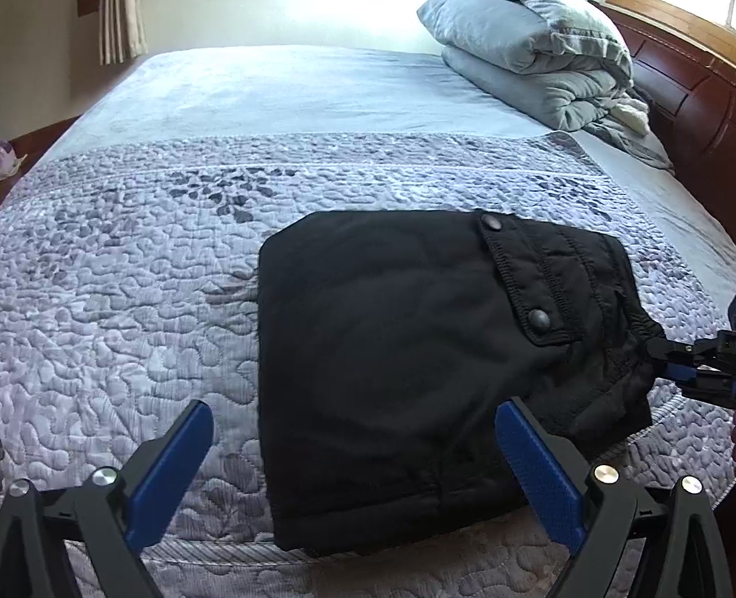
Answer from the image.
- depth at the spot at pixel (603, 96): 0.859 metres
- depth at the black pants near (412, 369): 0.199 metres
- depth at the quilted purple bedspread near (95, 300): 0.279 metres
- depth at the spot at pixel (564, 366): 0.214 metres
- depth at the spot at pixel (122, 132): 0.556 metres
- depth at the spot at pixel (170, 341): 0.266 metres
